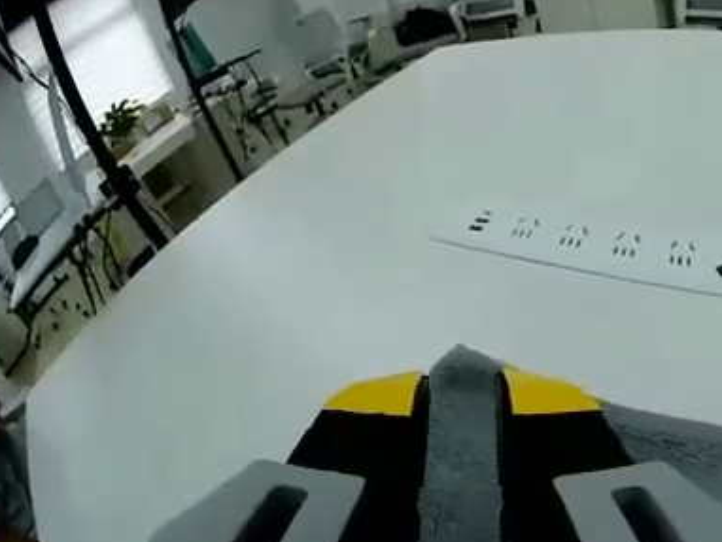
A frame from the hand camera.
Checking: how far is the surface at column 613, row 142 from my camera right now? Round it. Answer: 32 centimetres
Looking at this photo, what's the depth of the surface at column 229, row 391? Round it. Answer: 31 centimetres
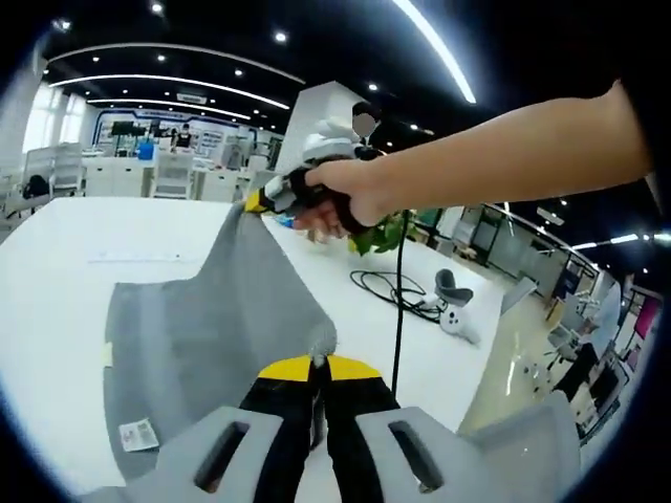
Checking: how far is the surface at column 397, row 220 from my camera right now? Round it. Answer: 67 centimetres
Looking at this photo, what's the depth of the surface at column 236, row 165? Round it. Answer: 305 centimetres
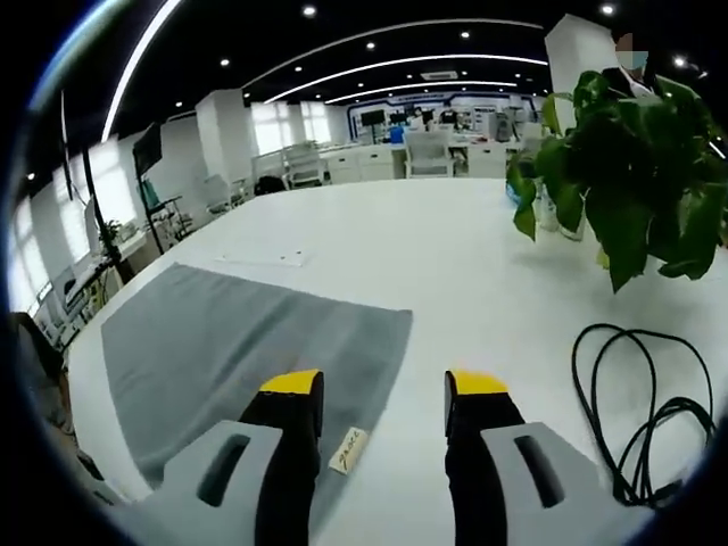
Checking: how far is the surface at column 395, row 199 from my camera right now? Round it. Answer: 65 centimetres
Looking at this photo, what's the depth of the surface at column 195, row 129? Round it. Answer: 344 centimetres
